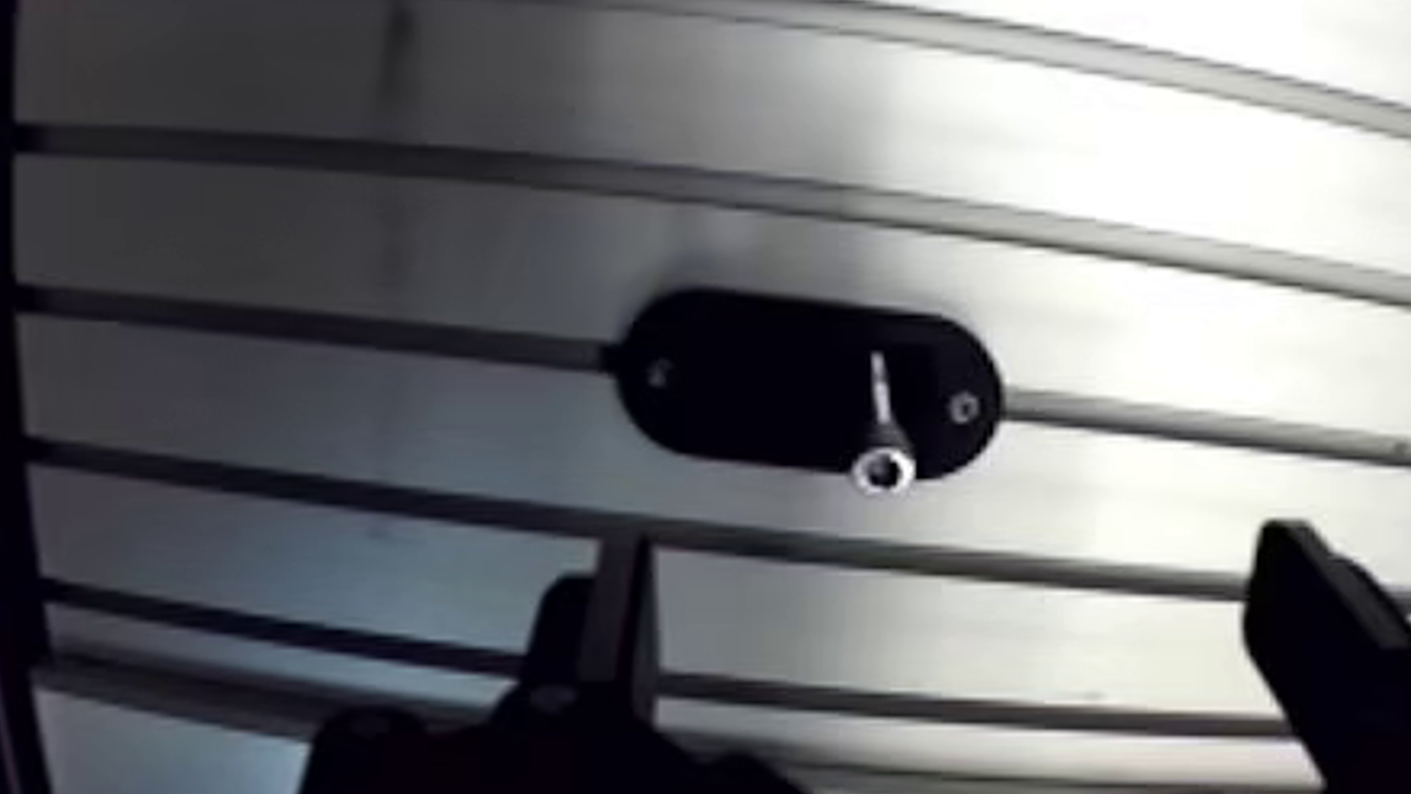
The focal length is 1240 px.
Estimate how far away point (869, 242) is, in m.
0.328
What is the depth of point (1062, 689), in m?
0.369
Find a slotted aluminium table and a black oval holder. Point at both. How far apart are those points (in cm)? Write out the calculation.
Slotted aluminium table: pixel (416, 194), depth ≈ 32.4 cm
Black oval holder: pixel (731, 377), depth ≈ 32.1 cm
Difference across the image ≈ 10.0 cm
Depth difference = 32.4 - 32.1 = 0.3 cm
Distance = √(difference across the image² + depth difference²) = √(10.0² + 0.3²) = 10.0 cm
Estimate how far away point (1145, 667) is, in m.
0.367
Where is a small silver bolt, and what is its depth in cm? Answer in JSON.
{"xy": [888, 425], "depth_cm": 29.8}
